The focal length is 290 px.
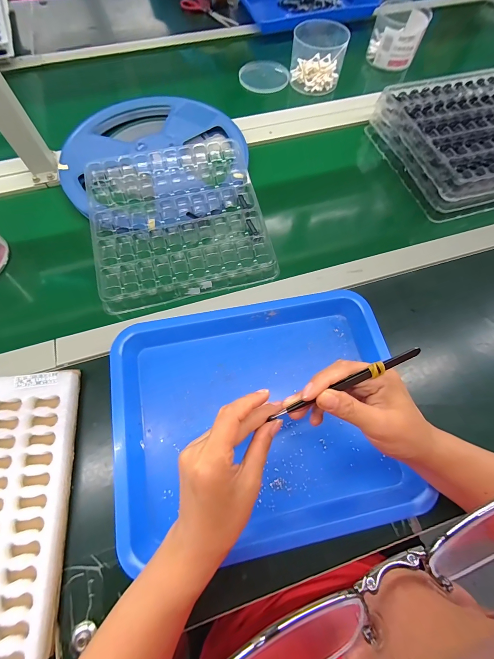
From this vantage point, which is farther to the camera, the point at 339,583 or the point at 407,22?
the point at 407,22

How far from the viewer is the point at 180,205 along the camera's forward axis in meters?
0.441

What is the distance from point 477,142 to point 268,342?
1.570 feet

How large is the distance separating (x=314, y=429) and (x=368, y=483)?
0.257ft

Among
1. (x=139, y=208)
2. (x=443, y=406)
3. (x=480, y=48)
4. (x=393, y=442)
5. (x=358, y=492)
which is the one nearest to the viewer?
(x=393, y=442)

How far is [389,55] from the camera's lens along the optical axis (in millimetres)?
622

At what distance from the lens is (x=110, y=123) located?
0.529 metres

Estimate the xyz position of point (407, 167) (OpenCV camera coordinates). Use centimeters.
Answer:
(28.0, -28.2, 50.0)

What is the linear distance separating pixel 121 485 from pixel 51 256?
46.2 centimetres

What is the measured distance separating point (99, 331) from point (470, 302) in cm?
54.2

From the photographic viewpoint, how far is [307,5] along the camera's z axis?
723mm

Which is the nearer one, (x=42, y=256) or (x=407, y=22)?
(x=42, y=256)

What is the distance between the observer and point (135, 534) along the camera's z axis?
0.281 metres

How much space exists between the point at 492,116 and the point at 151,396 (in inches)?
28.05

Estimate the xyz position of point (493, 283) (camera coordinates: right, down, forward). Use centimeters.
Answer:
(35.9, -6.7, 41.8)

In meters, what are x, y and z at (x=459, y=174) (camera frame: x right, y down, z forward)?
(0.322, -0.235, 0.436)

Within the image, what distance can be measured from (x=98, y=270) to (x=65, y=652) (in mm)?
407

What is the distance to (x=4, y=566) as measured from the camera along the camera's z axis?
275mm

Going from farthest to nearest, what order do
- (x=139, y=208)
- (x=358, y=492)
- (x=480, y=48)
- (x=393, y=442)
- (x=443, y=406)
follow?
(x=480, y=48) > (x=139, y=208) > (x=443, y=406) > (x=358, y=492) > (x=393, y=442)

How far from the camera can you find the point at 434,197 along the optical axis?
468 millimetres

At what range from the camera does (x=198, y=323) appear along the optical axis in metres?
0.372

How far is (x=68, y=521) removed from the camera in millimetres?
307

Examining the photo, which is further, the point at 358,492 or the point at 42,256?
the point at 42,256
